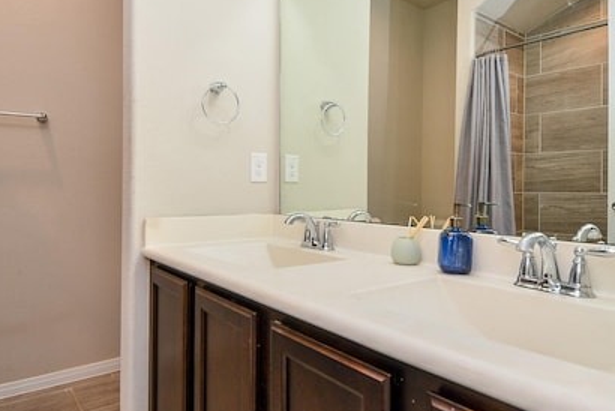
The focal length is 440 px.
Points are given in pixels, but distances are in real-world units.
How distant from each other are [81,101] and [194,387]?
1681 millimetres

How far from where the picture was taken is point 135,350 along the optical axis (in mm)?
1581

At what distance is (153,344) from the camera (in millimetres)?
1506

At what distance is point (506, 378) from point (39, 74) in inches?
94.1

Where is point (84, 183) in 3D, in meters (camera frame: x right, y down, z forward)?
(-1.18, -0.12, 2.28)

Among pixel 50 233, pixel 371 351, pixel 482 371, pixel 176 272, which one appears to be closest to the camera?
pixel 482 371

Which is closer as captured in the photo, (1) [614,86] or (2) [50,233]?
(1) [614,86]

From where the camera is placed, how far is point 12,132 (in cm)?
207

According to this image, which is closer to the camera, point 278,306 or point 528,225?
point 278,306

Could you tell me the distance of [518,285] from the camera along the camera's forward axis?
965 millimetres

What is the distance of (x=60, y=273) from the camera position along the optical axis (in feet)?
7.35

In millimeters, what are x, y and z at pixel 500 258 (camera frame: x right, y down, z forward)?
(463, 125, 1063)

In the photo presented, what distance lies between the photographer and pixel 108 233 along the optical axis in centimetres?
237

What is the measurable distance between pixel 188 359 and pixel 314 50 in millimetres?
1226

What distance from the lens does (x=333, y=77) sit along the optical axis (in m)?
1.67

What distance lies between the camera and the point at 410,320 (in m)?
0.70

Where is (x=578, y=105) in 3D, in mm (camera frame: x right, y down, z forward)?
(603, -224, 965)

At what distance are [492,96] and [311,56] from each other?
2.76ft

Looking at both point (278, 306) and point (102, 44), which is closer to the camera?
point (278, 306)

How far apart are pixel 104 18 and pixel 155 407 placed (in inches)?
75.9

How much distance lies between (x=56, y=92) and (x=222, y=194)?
1160 mm

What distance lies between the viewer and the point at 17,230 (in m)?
2.11

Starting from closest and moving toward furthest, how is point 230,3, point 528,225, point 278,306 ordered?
point 278,306
point 528,225
point 230,3
